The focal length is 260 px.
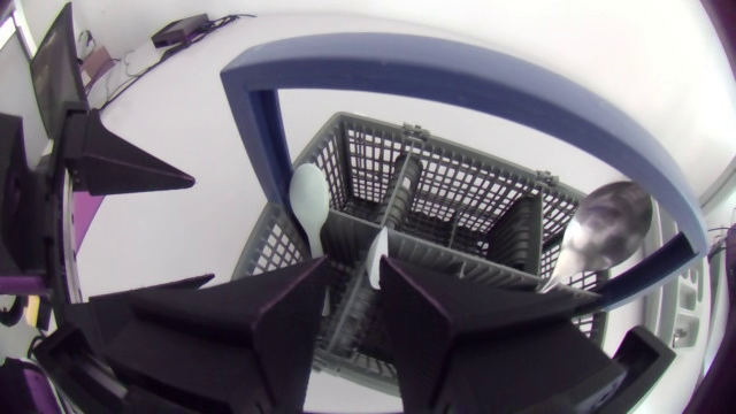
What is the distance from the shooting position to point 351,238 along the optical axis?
0.156 meters

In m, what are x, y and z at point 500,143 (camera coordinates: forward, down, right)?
(0.319, -0.070, 0.198)

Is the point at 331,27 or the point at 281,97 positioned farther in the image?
the point at 331,27

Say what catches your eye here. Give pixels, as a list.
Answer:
- upright white handle (377, 245)

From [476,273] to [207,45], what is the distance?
784 millimetres

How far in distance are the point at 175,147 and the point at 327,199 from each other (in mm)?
350

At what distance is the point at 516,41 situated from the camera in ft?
1.486

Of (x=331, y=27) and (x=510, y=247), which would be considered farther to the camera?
(x=331, y=27)

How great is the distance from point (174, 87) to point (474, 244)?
630 millimetres

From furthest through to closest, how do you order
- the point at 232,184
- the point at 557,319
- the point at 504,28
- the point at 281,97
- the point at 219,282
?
1. the point at 504,28
2. the point at 281,97
3. the point at 232,184
4. the point at 219,282
5. the point at 557,319

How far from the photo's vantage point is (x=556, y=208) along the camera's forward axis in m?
0.154

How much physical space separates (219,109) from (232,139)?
0.093 metres

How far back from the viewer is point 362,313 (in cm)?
13.2

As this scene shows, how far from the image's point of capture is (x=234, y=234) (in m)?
0.262

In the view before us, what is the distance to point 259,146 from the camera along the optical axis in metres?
0.096

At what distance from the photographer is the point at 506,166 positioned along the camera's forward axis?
0.158 m

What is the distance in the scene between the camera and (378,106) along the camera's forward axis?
0.358m

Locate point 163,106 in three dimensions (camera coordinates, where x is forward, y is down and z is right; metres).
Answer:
(0.409, -0.181, -0.400)
